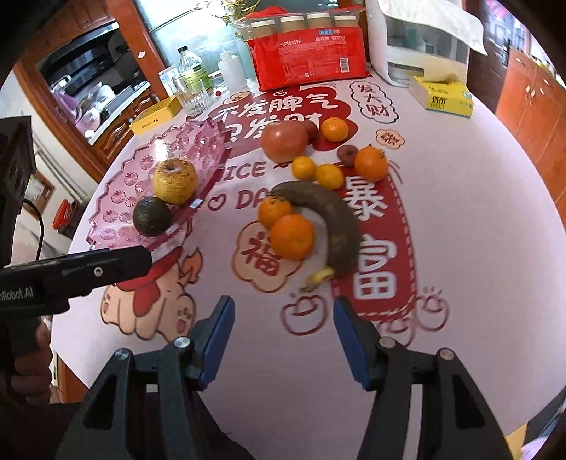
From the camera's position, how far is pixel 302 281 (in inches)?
8.55

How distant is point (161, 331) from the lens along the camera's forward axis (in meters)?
0.219

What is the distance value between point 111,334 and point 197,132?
352mm

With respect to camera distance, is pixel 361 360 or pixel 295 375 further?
pixel 295 375

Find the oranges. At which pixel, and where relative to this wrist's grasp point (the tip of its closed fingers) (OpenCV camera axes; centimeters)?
(291,235), offset (0.6, -4.5, 7.5)

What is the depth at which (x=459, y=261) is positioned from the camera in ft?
0.611

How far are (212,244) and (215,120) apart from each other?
33.9 centimetres

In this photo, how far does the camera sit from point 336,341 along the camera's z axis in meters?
0.183

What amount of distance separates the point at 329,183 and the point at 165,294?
0.246m

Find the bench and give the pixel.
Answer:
(459, 212)

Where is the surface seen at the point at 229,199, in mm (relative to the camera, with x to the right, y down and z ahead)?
(-75, -62, 291)

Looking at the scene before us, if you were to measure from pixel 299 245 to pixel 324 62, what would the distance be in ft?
1.562

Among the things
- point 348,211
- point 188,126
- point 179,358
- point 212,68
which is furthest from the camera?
point 212,68

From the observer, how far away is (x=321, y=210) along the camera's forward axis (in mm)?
222

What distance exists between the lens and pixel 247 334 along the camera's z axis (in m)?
0.202

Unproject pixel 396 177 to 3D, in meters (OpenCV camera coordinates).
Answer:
(0.151, -0.090, 0.254)

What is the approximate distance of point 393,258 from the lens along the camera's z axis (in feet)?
0.680

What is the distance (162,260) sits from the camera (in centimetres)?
26.7

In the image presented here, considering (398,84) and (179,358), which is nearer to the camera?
(179,358)
